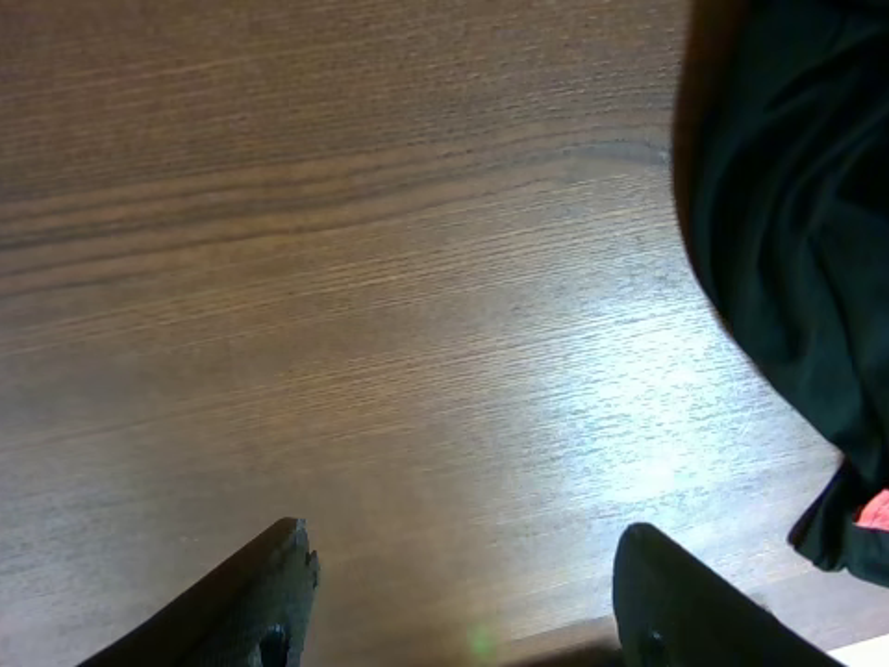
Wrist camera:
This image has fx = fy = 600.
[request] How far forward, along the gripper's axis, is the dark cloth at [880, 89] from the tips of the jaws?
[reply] Still 18.3 cm.
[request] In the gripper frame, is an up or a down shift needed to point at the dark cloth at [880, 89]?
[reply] Move up.
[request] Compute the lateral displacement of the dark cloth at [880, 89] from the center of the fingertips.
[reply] Something like 16.4 cm right.
